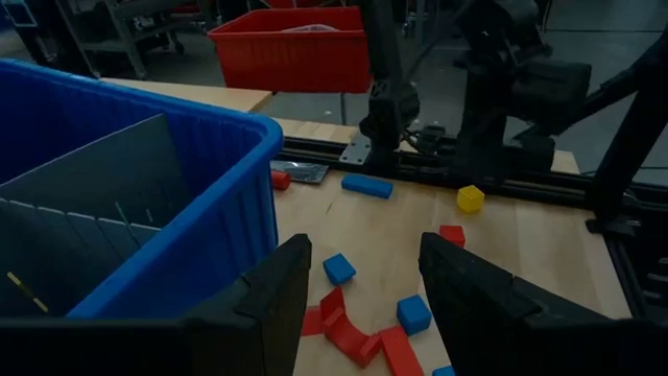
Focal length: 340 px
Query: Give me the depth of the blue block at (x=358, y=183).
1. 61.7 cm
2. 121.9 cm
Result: 1
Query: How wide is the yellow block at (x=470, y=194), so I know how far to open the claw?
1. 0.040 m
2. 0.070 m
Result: 1
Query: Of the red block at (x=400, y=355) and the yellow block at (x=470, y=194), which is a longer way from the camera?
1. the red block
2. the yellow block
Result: 2
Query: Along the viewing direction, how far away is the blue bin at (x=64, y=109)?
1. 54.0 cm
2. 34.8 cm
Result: 1
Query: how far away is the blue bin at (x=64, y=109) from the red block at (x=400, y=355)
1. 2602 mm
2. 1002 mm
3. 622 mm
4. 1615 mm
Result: 3
